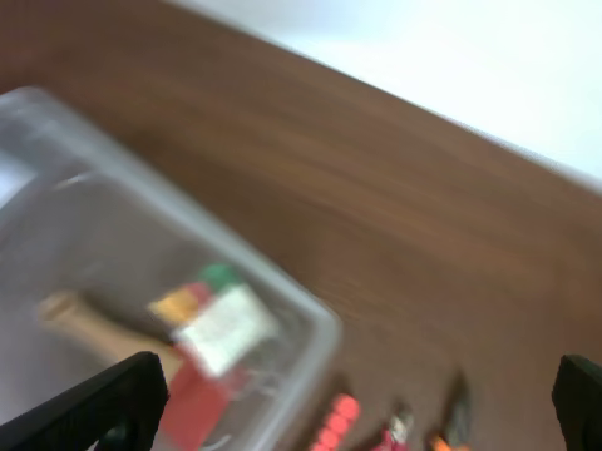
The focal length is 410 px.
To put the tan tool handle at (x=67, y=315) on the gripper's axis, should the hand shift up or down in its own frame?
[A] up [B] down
[B]
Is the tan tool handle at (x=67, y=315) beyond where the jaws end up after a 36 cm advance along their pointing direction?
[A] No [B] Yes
[A]
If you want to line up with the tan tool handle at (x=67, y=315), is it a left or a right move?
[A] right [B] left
[B]
